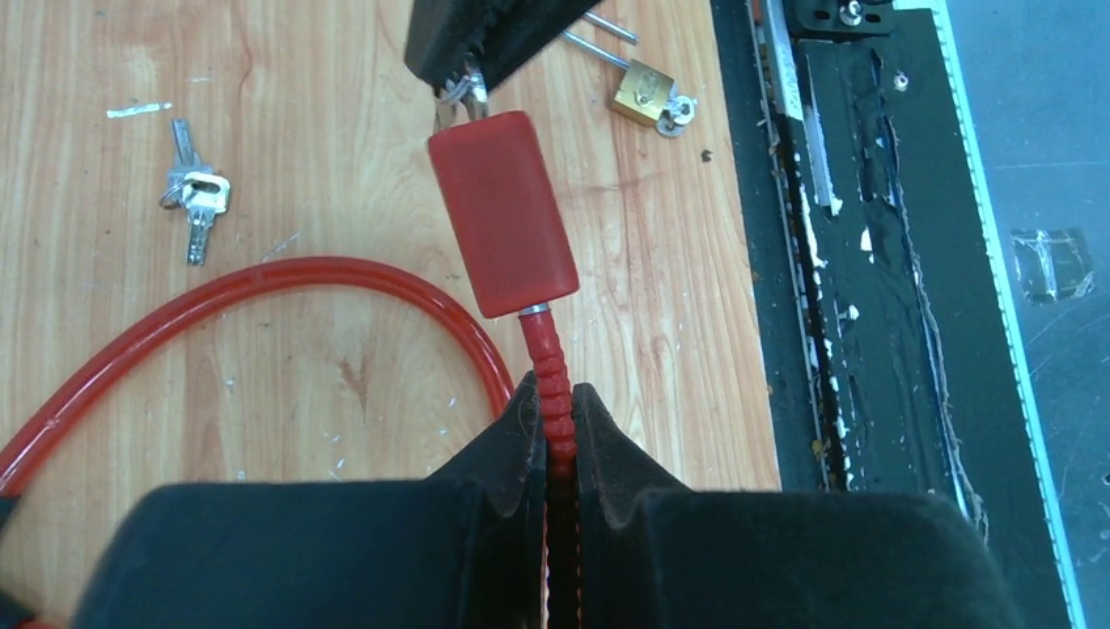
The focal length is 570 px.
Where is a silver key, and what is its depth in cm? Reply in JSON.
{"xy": [206, 189], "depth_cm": 25.4}
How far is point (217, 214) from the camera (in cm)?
25.5
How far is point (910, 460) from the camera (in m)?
0.303
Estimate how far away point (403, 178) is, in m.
0.275
